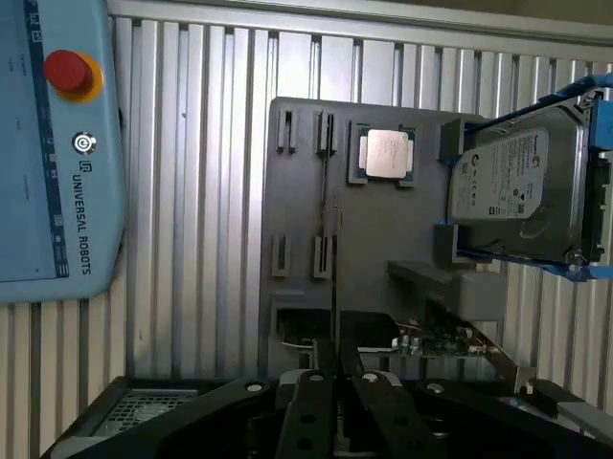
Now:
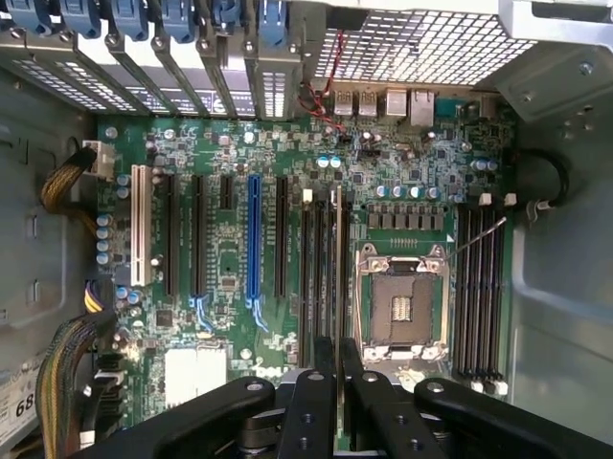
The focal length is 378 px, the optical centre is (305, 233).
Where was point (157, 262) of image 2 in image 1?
out of view
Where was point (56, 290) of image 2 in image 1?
out of view
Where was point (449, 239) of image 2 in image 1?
out of view
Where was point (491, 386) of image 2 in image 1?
out of view
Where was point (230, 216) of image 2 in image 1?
out of view
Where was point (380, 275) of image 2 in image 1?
out of view
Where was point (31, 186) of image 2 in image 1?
out of view
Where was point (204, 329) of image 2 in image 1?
out of view
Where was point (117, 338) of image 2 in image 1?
out of view
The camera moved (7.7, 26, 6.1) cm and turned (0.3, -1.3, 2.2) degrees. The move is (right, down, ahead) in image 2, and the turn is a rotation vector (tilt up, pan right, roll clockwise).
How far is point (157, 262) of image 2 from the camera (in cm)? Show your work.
Same point in image 1: out of view, so can't triangulate
Depth ≈ 26.9 cm
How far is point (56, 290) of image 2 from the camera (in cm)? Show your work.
Same point in image 1: out of view, so can't triangulate
Depth ≈ 24.0 cm
